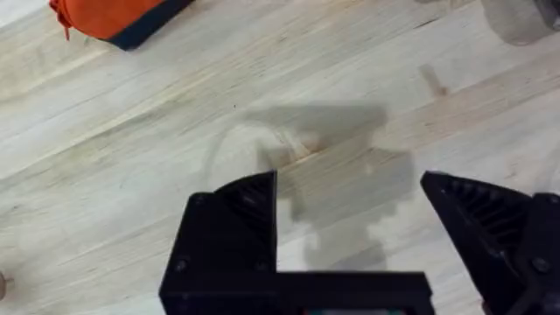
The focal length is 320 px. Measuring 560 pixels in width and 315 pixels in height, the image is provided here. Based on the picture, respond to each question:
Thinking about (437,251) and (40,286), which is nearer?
(437,251)

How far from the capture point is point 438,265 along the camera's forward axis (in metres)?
0.397

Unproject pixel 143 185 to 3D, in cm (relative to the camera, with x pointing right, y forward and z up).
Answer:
(-17.7, 42.3, -3.3)

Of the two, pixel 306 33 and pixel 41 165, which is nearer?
pixel 306 33

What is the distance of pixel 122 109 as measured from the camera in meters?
0.423

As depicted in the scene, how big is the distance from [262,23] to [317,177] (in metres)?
0.207

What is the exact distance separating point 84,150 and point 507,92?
21.35 inches

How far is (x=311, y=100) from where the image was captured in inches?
15.83

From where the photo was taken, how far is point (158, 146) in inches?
16.52

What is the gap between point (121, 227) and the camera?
0.426 meters

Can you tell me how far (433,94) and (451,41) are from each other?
0.067 meters

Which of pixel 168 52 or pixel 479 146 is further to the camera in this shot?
pixel 168 52

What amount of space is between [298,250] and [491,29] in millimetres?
358

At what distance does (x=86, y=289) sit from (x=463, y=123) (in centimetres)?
53.6

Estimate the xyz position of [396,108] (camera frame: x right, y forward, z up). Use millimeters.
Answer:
(148, 394, 64)

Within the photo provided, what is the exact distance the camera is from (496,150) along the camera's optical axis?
1.271 feet

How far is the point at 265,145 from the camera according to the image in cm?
40.8

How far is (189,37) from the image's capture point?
41.3 cm

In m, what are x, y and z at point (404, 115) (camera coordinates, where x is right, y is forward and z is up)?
(0.157, 0.394, 0.056)

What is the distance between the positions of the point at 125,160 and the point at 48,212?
131 millimetres

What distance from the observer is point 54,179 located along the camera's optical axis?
1.418 feet
